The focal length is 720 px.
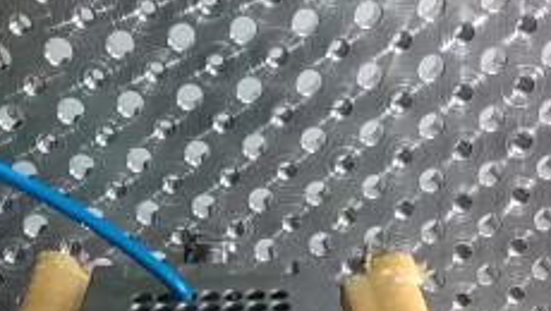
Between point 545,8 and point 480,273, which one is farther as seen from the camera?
point 480,273

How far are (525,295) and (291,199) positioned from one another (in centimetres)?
9.7

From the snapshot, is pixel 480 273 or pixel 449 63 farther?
pixel 480 273

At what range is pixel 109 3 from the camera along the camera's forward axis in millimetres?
225

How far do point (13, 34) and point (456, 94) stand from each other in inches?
5.74

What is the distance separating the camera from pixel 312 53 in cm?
23.7

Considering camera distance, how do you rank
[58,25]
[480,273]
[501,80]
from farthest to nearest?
[480,273] → [501,80] → [58,25]

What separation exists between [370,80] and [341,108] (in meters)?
0.013

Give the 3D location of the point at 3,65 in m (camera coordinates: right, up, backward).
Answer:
(-0.088, 0.029, -0.228)

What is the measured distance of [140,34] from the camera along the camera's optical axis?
229 millimetres

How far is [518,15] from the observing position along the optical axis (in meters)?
0.240

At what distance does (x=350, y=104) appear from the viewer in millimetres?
244

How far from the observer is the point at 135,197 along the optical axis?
0.811 ft

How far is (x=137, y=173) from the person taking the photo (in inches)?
9.62

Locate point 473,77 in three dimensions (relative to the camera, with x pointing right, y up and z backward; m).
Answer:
(0.065, 0.026, -0.245)

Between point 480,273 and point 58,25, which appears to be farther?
point 480,273

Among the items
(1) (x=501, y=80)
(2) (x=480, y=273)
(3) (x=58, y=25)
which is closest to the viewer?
(3) (x=58, y=25)

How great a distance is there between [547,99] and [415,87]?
1.76 inches

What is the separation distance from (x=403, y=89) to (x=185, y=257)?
0.096 metres

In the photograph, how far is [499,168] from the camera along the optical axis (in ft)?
0.845

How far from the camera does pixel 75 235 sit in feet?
0.820

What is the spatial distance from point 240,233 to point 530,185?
4.04 inches

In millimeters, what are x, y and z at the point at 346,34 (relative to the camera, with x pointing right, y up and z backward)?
(23, 39, -236)
